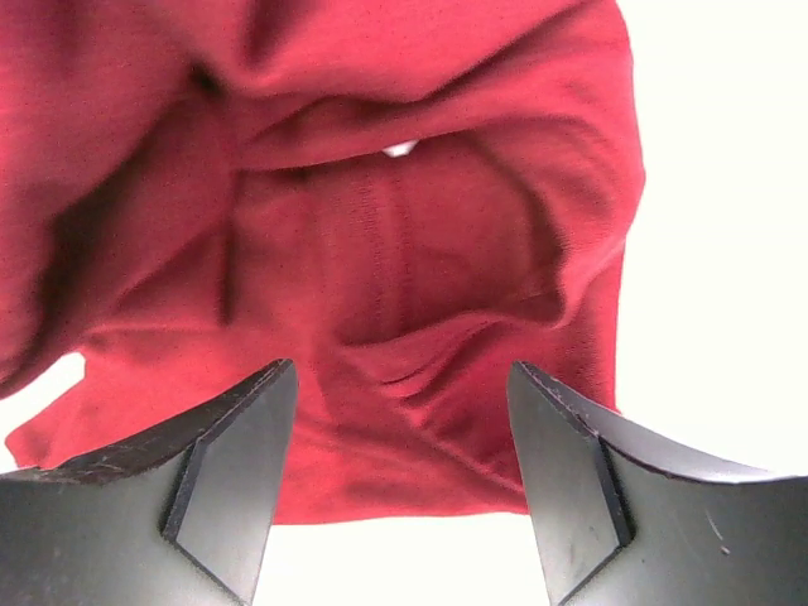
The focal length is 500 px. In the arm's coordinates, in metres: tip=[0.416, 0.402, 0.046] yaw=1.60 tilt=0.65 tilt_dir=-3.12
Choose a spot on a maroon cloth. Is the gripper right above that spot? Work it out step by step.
Maroon cloth: pixel (273, 232)
Where the gripper would land: (400, 355)
Offset right in the picture ≈ -0.041 m
Offset up in the picture ≈ 0.040 m
Picture right, in the arm's axes = (cos(yaw), sin(yaw)) = (cos(1.60), sin(1.60)) = (-0.029, 1.000)
Picture up, in the arm's axes = (-sin(yaw), cos(yaw)) = (-1.000, -0.029)
Move = offset right × picture right + offset up × picture up = -0.041 × (-0.029, 1.000) + 0.040 × (-1.000, -0.029) = (-0.039, -0.042) m
Goal = tip + move = (0.416, 0.402) + (-0.039, -0.042) = (0.377, 0.360) m
Distance to move = √((-0.039)² + (-0.042)²) = 0.057 m
Lined up (within 0.02 m)? 0.057 ≥ 0.02, so no
